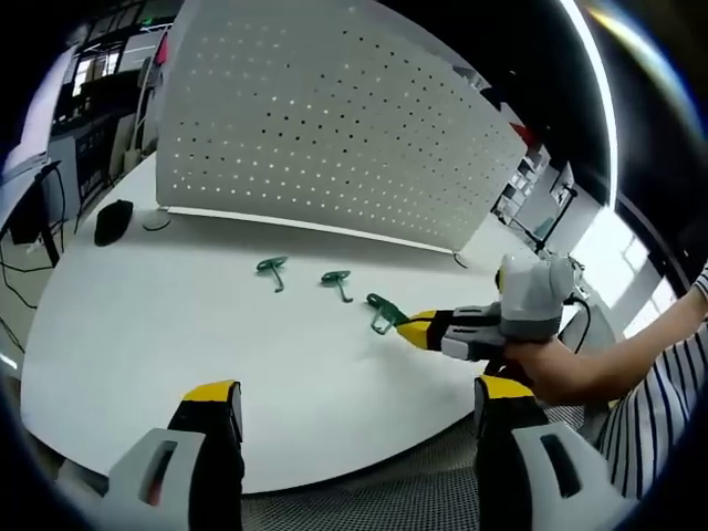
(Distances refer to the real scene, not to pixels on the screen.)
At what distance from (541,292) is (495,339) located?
0.06 meters

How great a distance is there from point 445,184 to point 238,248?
15.87 inches

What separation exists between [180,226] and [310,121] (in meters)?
0.25

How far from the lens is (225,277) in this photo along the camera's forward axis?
0.858 feet

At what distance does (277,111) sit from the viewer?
0.836 ft

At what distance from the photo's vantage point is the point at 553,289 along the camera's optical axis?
14.2 centimetres

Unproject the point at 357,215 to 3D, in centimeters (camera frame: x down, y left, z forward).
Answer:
(-10.8, -0.4, 43.1)

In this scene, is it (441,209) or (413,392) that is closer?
(413,392)

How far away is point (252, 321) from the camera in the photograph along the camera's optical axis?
236mm

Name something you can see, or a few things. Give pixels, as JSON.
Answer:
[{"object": "white table", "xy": [144, 343]}]

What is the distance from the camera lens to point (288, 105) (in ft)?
0.83

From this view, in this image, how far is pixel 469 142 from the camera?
0.37 metres

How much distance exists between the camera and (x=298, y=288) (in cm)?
30.0

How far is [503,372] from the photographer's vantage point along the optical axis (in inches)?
7.85

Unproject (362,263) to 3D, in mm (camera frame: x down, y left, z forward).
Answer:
(-15, -11, 398)

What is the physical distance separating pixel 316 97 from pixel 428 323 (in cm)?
33.1

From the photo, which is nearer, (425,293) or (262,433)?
(262,433)

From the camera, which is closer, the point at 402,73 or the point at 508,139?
the point at 402,73
